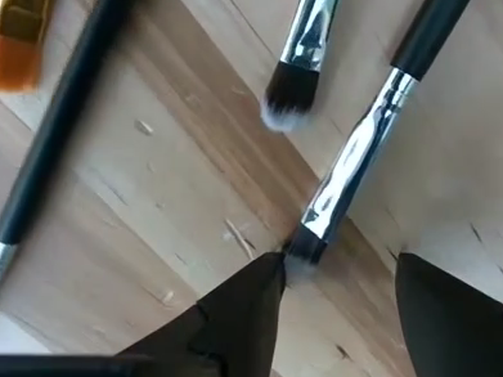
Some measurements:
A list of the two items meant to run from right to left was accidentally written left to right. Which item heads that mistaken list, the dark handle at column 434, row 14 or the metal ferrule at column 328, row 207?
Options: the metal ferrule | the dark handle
the metal ferrule
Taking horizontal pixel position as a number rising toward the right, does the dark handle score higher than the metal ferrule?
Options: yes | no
yes
